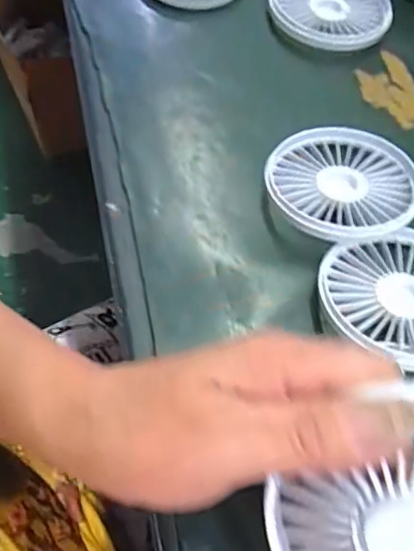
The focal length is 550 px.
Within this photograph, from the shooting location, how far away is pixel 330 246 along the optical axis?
11.85 inches

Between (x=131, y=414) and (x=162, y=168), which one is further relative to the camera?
(x=162, y=168)

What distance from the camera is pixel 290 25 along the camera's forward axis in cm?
40.0

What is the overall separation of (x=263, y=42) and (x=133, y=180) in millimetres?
157

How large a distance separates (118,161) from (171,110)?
0.055 m

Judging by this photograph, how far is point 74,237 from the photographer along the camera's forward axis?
1.133 meters

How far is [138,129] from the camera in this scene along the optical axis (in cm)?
35.2

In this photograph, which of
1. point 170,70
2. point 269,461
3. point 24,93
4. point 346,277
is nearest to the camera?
point 269,461

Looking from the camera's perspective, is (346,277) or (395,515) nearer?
(395,515)

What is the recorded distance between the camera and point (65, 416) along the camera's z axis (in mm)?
181

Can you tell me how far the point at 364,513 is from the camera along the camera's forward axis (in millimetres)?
168

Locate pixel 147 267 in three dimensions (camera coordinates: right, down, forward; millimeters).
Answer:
(-33, -5, 304)

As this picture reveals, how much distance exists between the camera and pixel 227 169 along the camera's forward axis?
1.144 feet

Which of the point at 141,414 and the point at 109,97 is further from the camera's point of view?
the point at 109,97

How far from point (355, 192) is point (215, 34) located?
0.576 feet

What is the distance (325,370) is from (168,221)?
0.172 m

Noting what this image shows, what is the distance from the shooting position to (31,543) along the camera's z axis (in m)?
0.273

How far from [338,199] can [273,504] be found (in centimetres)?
18.6

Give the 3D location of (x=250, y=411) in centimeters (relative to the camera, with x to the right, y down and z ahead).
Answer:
(1.3, 4.0, 16.2)

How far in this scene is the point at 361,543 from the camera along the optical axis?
169mm

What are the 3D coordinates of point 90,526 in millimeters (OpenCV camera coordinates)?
(-76, 163, 355)

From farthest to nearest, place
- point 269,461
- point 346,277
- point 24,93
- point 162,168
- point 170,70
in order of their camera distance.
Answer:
point 24,93
point 170,70
point 162,168
point 346,277
point 269,461

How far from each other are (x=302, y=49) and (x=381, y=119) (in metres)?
0.080
